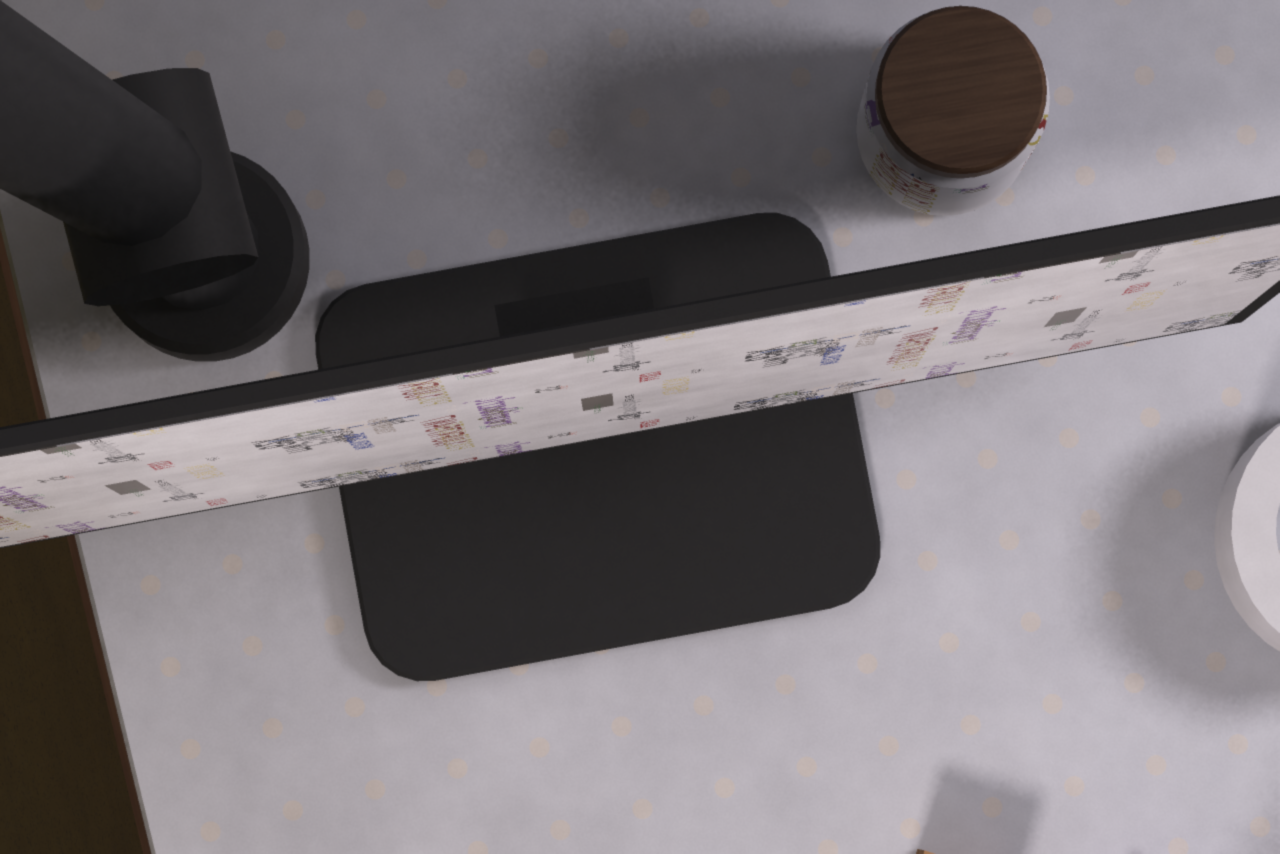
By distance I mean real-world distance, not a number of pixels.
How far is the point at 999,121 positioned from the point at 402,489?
29.5cm

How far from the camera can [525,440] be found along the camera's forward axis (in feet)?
4.859

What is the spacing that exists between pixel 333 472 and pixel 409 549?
5.46 inches

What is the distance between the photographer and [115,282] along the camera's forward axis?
4.575 ft

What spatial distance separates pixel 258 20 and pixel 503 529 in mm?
243

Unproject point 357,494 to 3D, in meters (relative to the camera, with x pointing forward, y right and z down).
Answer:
(1.603, -0.119, 0.028)

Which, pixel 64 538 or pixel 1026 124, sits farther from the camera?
pixel 64 538

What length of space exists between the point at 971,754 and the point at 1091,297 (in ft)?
1.056

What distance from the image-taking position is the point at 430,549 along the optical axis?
1601 millimetres

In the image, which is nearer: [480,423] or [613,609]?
[480,423]

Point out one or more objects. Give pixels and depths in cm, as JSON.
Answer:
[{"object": "jar", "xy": [952, 110], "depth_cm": 152.7}]

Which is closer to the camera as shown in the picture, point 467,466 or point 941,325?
point 941,325

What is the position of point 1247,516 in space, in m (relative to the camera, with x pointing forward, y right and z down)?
(1.564, 0.249, 0.037)

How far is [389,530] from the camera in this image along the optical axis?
5.256ft

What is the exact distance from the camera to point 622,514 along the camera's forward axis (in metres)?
1.602

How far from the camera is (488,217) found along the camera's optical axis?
5.329 ft

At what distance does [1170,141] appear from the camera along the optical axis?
162.7cm

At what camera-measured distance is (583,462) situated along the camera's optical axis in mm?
1604
